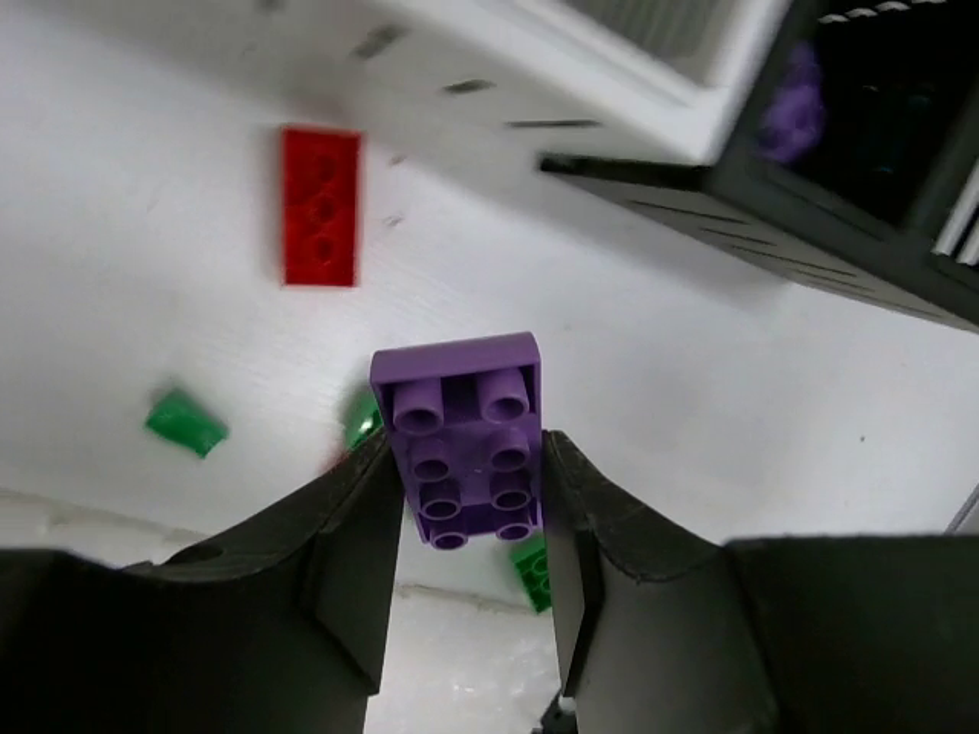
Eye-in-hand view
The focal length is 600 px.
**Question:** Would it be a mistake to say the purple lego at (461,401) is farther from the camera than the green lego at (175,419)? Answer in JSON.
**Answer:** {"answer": "yes"}

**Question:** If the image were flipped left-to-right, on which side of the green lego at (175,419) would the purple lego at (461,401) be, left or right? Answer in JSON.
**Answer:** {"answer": "left"}

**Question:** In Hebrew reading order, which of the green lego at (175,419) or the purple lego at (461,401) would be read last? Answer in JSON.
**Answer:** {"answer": "the green lego"}

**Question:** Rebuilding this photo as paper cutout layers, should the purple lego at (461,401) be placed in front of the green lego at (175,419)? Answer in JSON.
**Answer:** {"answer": "yes"}

